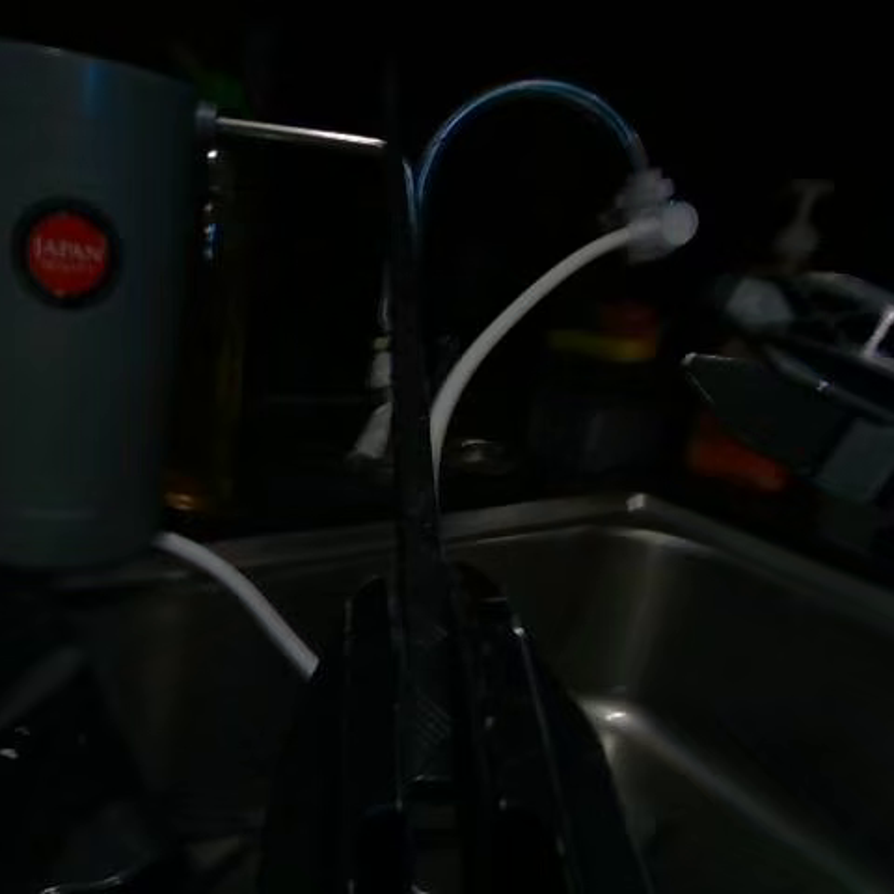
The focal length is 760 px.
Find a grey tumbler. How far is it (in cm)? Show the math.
Location: (62, 149)
Edge pixels: (61, 51), (61, 568)
Size in the image = 568 - 51 = 517 px
True size ≈ 24.1 cm
Distance from the camera = focal length · true size / size in the image = 760 · 24.1 / 517 = 35.4 cm
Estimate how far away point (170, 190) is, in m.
0.369
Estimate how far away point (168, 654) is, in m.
0.430
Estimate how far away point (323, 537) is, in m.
0.511
